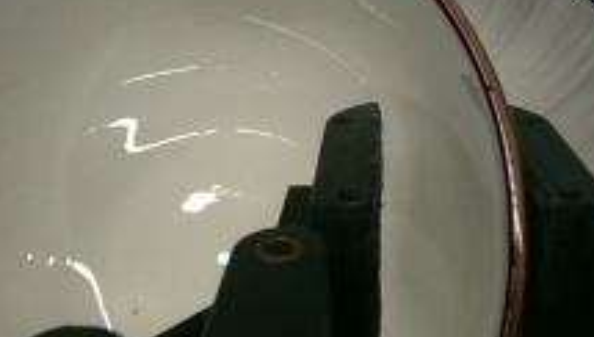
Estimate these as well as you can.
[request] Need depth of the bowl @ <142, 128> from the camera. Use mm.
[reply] 146mm
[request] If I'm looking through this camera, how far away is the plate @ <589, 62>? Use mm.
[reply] 118mm
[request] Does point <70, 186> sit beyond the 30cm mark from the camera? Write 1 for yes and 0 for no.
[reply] 0
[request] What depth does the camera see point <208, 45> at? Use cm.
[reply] 14cm
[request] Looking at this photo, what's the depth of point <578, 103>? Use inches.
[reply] 5in
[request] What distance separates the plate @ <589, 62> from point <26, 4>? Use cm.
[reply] 11cm
